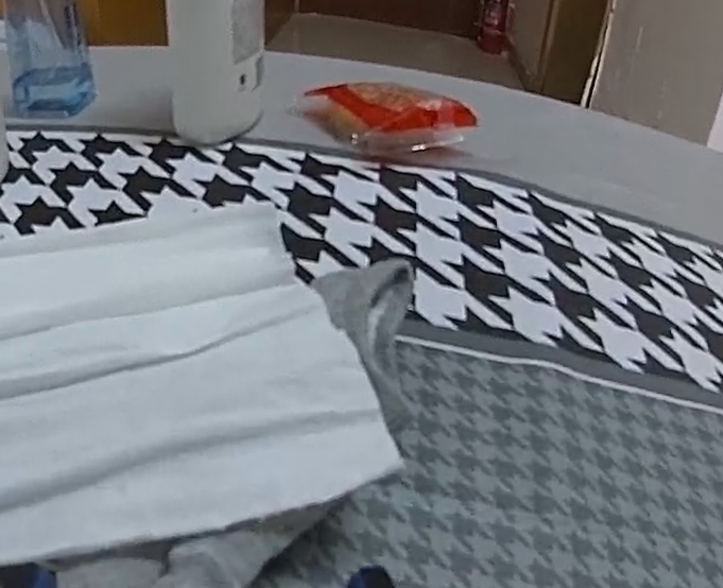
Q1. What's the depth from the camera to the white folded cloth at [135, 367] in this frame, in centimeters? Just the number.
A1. 16.4

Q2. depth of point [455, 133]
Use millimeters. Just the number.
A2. 316

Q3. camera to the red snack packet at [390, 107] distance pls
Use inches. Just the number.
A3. 12.2

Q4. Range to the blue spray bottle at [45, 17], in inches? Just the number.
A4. 11.8

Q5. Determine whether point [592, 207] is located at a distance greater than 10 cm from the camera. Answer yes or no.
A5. Yes

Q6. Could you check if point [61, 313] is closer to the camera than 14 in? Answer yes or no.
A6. Yes

